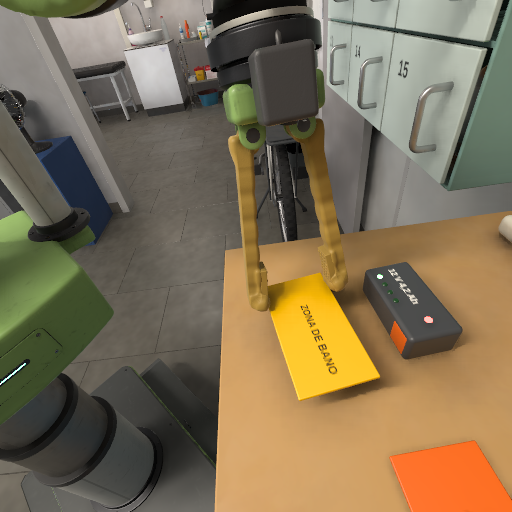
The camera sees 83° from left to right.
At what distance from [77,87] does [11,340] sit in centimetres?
209.5

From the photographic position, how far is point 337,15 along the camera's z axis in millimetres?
757

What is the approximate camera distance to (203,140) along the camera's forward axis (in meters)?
3.350

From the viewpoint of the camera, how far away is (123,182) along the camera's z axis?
2.273 m

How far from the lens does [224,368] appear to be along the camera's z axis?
0.868ft

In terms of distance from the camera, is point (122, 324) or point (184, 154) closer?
point (122, 324)

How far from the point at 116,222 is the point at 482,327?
2362 millimetres

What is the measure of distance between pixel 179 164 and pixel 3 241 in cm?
266.1

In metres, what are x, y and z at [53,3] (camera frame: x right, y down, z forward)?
(-0.097, -0.121, 0.139)

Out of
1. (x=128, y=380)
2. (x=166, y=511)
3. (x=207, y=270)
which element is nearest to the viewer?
(x=166, y=511)

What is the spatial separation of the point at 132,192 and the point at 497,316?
2733 millimetres

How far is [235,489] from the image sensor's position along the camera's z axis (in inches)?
7.78

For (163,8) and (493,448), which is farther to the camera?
(163,8)

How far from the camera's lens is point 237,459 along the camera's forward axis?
21.0 centimetres

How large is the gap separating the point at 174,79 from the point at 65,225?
453.5 centimetres

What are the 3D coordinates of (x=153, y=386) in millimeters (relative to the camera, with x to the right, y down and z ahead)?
(-364, 463, 1030)

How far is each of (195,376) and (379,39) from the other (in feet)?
4.000

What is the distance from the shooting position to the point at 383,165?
4.124ft

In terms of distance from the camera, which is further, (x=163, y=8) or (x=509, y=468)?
(x=163, y=8)

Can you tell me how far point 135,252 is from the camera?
1.903m

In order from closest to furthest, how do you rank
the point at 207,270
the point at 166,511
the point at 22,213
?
the point at 22,213
the point at 166,511
the point at 207,270

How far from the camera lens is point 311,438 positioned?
21.4 centimetres

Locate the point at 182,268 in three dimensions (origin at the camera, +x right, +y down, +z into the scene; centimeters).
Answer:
(-43.6, 7.4, 172.1)
